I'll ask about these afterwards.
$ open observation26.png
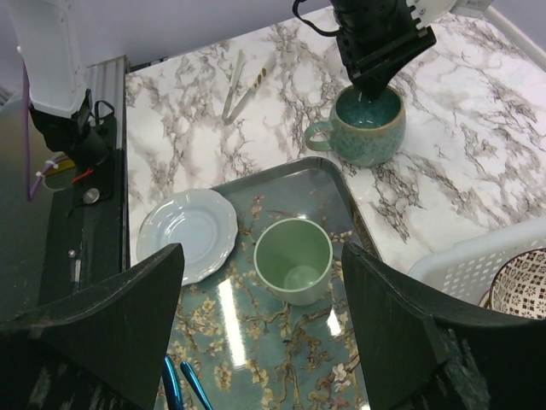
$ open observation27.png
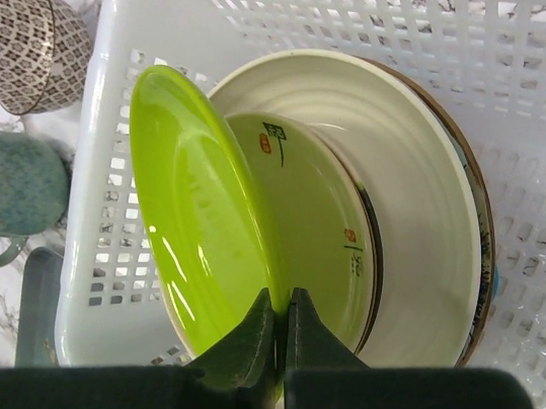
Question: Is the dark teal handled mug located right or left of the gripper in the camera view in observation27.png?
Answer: Left

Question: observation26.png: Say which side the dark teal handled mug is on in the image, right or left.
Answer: Right

